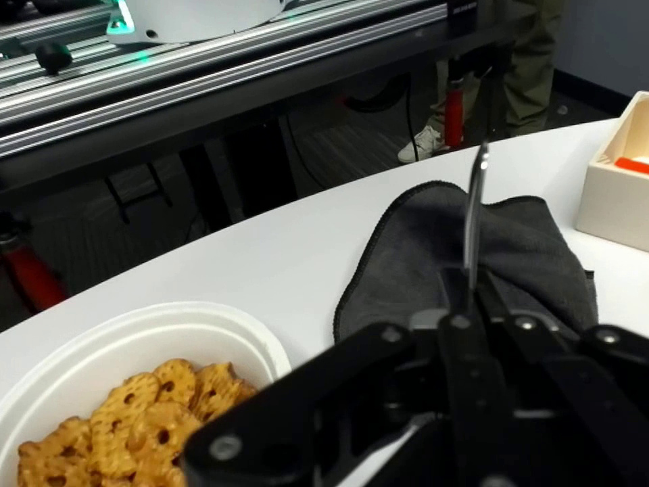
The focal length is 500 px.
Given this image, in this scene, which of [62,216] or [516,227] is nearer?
[516,227]

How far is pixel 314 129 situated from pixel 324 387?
221.0 cm

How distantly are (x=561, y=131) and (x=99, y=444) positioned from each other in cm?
47.2

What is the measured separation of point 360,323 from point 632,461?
0.23m

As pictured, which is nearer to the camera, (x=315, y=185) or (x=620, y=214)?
(x=620, y=214)

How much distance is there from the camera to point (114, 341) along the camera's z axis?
0.966 feet

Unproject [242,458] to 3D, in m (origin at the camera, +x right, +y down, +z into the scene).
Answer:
(-0.013, 0.036, 0.084)

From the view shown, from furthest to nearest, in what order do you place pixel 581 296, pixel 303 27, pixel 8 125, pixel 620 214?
pixel 303 27
pixel 8 125
pixel 620 214
pixel 581 296

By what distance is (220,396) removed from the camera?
27.0 centimetres

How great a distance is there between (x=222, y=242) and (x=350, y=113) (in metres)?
1.96

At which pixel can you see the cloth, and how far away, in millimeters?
[403,264], 341 millimeters

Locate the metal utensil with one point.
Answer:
(473, 220)

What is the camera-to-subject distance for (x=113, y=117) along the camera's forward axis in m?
0.42

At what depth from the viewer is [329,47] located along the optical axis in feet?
1.53

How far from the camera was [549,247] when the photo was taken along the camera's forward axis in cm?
29.6

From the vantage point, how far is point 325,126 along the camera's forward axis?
2.25m

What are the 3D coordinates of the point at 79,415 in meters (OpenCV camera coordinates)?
(-0.134, 0.095, 0.288)

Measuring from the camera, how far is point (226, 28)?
436 mm

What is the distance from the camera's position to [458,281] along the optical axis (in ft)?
0.50
